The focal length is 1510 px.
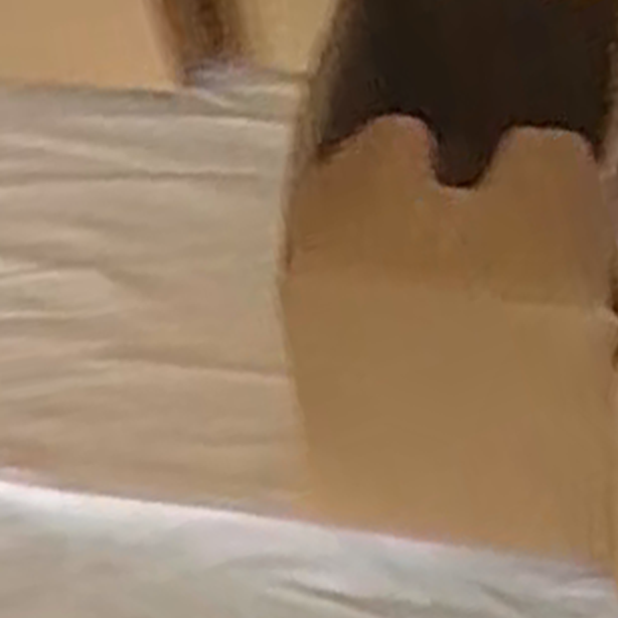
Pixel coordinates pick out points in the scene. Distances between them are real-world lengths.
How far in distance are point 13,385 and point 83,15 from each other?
0.250 m

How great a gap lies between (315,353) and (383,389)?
2.3 cm

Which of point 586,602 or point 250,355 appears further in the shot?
point 250,355

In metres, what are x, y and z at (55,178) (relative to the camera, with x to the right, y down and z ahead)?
(-0.100, -0.052, 0.615)

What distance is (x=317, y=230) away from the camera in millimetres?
410

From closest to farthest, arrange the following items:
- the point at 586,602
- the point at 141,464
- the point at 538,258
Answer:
the point at 538,258
the point at 586,602
the point at 141,464

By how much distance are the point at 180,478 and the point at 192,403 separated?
0.032 meters

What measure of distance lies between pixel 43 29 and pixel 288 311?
1.184 ft

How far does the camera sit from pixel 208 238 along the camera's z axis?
583 mm

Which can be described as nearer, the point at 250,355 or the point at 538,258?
the point at 538,258

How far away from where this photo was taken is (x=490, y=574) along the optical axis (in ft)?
1.528

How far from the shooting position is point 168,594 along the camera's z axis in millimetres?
483

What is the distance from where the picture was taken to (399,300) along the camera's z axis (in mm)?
411

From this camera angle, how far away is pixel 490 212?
1.307ft

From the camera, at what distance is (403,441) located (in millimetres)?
457

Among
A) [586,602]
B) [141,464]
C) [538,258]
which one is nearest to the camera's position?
[538,258]

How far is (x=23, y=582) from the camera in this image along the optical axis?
1.607 feet

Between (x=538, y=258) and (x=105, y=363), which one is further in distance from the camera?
(x=105, y=363)

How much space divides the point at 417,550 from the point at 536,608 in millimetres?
42

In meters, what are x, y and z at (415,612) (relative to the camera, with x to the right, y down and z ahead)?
(0.033, 0.095, 0.467)

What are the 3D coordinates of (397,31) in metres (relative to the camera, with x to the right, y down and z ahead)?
(0.030, -0.093, 0.507)

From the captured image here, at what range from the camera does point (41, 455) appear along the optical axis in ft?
1.696

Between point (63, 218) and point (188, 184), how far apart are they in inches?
1.96
